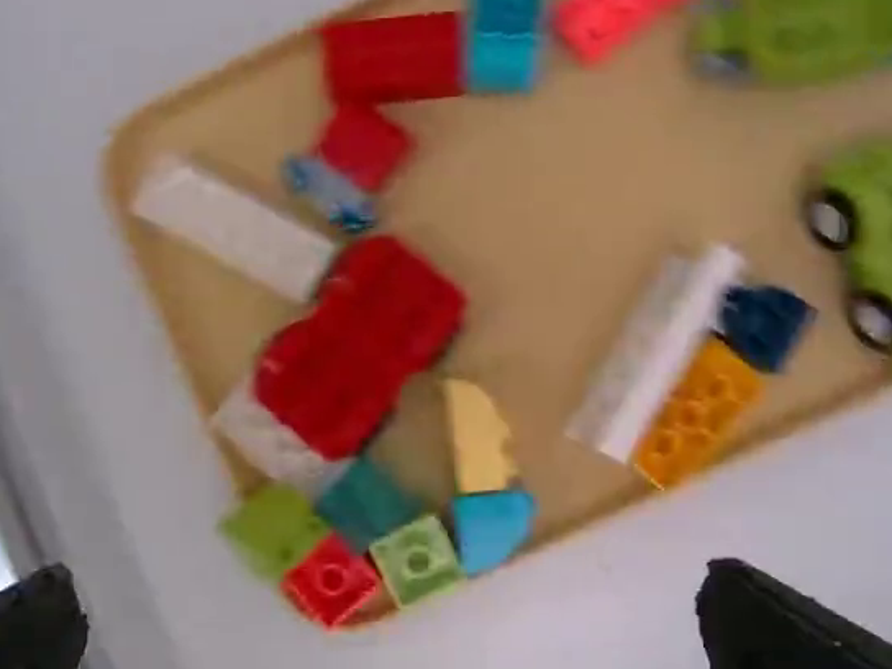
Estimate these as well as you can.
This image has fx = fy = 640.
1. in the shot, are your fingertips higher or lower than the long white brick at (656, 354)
lower
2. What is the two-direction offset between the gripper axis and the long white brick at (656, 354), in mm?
right: 107 millimetres, down: 37 millimetres
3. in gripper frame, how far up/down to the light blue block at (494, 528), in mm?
down: 106 millimetres
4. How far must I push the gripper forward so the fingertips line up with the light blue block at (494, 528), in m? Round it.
approx. 0.14 metres
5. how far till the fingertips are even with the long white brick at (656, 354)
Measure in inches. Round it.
approx. 6 inches
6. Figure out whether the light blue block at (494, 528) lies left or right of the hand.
right
